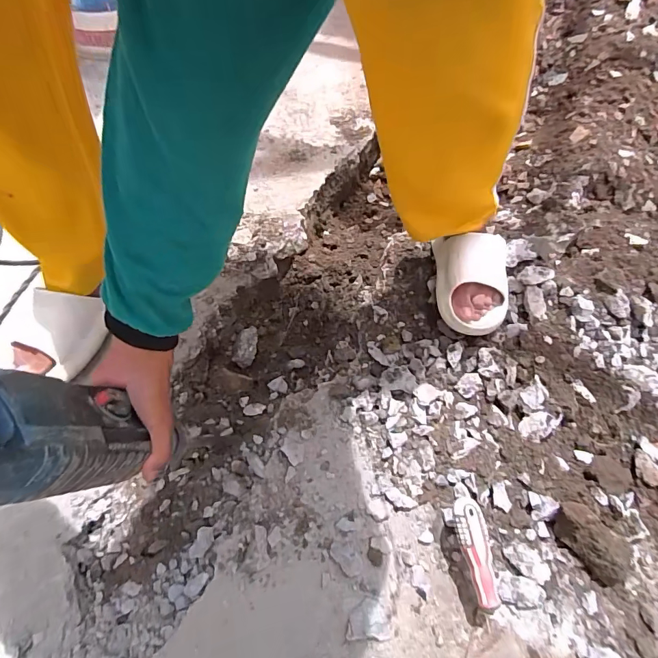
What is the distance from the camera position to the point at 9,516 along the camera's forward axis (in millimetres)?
532

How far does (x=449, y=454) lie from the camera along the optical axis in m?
0.558

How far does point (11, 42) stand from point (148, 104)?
0.276 meters

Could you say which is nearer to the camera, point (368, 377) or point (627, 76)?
point (368, 377)

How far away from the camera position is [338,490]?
22.16 inches

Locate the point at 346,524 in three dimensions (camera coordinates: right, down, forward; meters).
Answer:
(0.023, 0.255, 0.534)

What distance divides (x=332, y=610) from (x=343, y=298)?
0.494 meters

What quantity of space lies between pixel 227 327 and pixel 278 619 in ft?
1.422

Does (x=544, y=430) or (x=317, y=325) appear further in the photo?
(x=317, y=325)

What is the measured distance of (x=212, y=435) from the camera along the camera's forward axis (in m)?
0.623

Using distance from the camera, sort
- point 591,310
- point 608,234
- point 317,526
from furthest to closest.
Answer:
point 608,234 → point 591,310 → point 317,526

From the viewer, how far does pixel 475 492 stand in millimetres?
545

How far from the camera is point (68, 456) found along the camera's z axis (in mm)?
310

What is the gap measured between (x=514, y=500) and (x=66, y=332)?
660 mm

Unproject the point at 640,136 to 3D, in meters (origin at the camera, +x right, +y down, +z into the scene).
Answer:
(0.641, -0.396, 0.840)

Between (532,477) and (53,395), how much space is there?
0.559 metres

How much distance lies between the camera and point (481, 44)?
35.3 cm

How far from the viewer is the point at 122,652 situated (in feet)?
1.583

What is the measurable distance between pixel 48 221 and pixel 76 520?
391 millimetres

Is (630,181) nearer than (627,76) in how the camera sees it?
Yes

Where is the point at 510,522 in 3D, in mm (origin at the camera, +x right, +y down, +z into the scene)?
(237, 252, 532)

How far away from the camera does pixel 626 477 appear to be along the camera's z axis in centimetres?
54.0

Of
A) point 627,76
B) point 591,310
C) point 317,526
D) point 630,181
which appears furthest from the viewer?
point 627,76
